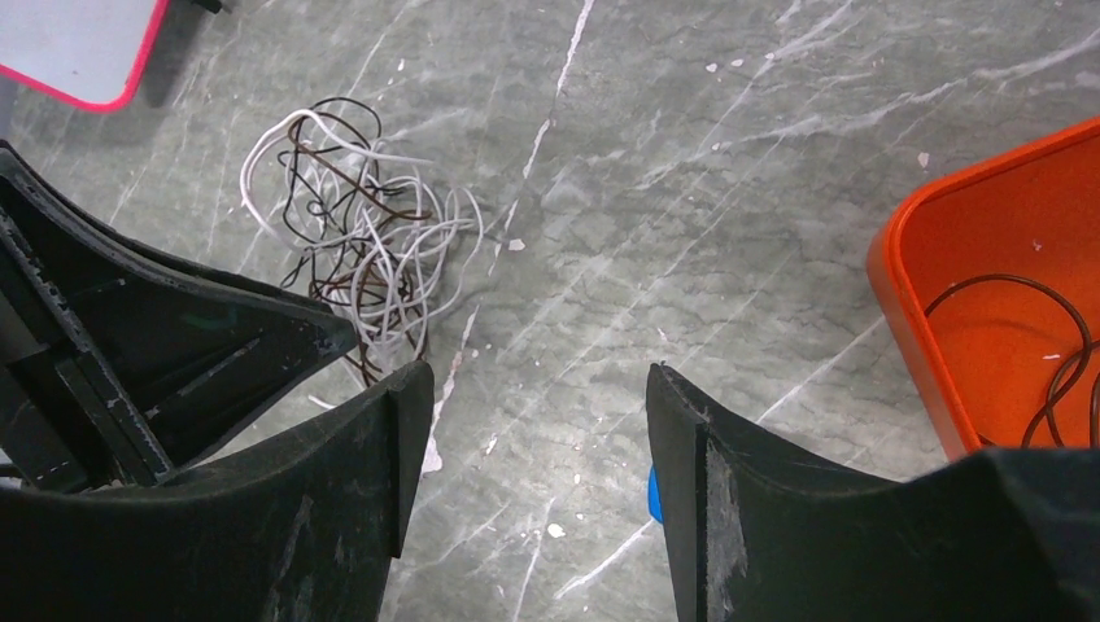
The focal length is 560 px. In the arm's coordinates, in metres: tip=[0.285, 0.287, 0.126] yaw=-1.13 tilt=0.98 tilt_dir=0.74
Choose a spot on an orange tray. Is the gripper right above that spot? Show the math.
Orange tray: pixel (1005, 217)
Spot straight below the gripper: (652, 361)
Gap right in the picture ≈ 0.133 m
Gap up in the picture ≈ 0.054 m
Picture right, in the arm's axes = (cos(yaw), sin(yaw)) = (cos(-1.13), sin(-1.13)) = (0.427, -0.904)
Picture up, in the arm's axes = (-sin(yaw), cos(yaw)) = (0.904, 0.427)
Move = gap right × picture right + gap up × picture up = 0.133 × (0.427, -0.904) + 0.054 × (0.904, 0.427) = (0.106, -0.097) m
New position = tip + move = (0.285, 0.287) + (0.106, -0.097) = (0.391, 0.190) m
Length of the move = √(0.106² + (-0.097)²) = 0.144 m
Lined up (within 0.02 m)? 0.144 ≥ 0.02, so no
